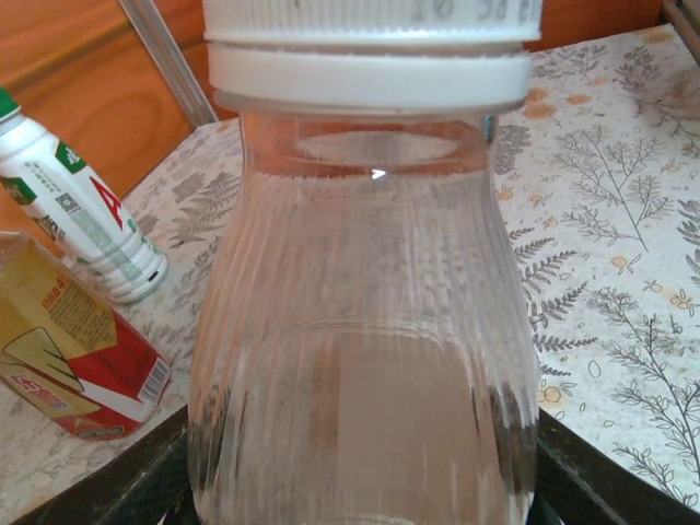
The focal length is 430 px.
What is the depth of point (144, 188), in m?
0.630
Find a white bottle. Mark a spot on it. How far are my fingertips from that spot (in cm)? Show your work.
Where the fingertips would meet: at (358, 408), depth ≈ 9.6 cm
White bottle: at (45, 175), depth ≈ 33.2 cm
Forward = object depth − fingertip depth = 33.2 − 9.6 = 23.6 cm
Right of the fingertips ≈ -24.2 cm
Down from the fingertips ≈ -10.1 cm
Distance = √(forward² + right² + down²) = √(23.6² + (-24.2)² + (-10.1)²) = 35.3 cm
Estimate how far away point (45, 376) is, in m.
0.246
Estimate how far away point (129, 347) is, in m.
0.287
